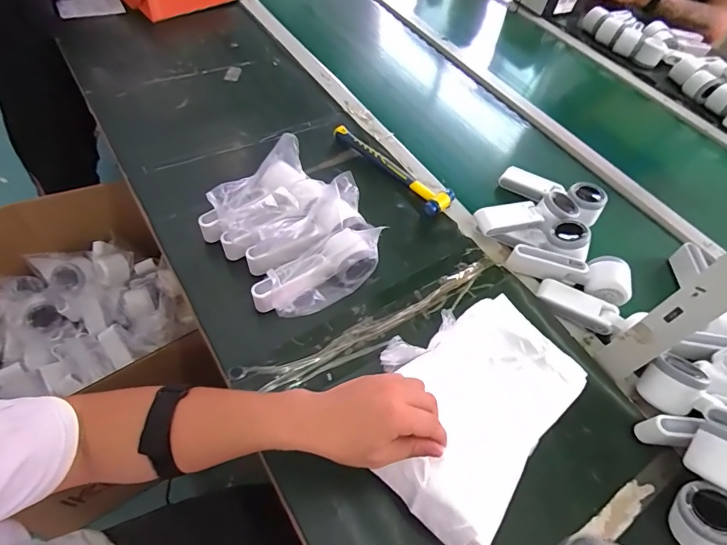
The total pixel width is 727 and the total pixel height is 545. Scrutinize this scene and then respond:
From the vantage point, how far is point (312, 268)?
0.543 meters

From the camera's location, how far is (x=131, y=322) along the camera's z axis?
2.670ft

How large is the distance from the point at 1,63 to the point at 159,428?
0.996 metres

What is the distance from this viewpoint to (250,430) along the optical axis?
0.361 metres

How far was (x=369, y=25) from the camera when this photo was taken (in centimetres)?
144.7

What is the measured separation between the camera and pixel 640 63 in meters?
1.055

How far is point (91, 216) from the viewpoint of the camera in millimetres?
832

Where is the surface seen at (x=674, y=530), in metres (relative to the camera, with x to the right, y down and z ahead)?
(0.322, 0.267, 0.443)

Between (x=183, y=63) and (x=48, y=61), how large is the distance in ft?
1.051

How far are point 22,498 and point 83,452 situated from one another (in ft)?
0.210

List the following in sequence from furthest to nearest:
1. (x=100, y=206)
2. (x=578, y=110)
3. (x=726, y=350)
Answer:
(x=578, y=110) > (x=100, y=206) > (x=726, y=350)

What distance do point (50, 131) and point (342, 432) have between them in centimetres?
116.8

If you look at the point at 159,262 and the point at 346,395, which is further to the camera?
the point at 159,262

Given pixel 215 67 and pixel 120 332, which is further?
pixel 215 67

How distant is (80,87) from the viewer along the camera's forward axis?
76.2 centimetres

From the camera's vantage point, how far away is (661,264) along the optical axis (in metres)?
0.712

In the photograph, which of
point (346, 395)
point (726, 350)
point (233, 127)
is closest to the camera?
point (346, 395)

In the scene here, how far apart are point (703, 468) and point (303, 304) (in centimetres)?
46.9

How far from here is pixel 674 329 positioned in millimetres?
446

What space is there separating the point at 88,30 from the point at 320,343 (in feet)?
2.851

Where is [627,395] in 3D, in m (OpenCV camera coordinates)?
(0.330, 0.154, 0.534)

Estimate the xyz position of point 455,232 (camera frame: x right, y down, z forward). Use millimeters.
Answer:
(144, -63, 671)
